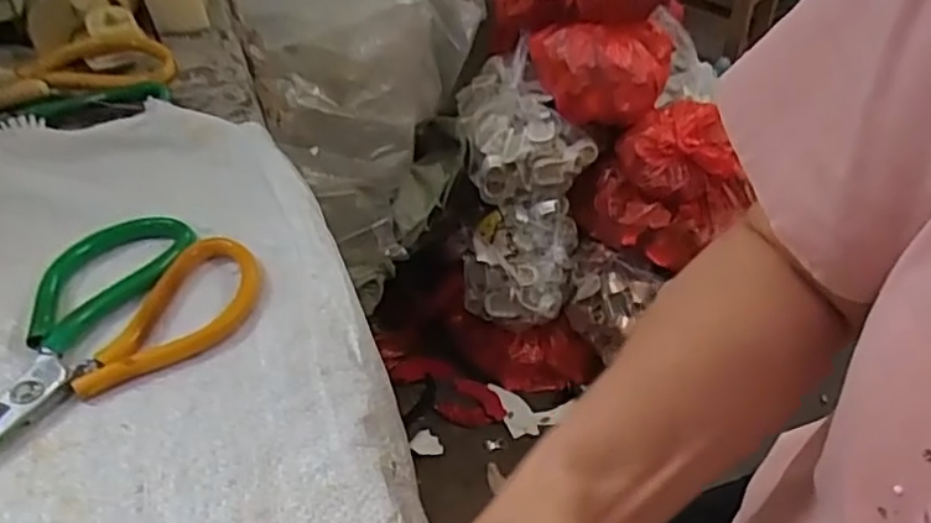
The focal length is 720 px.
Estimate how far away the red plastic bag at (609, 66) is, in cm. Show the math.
Edges: (528, 51), (673, 51)
True size ≈ 22.4 cm
Size in the image = 673 - 528 = 145 px
Distance from the camera = focal length * true size / size in the image = 720 * 22.4 / 145 = 111.2 cm
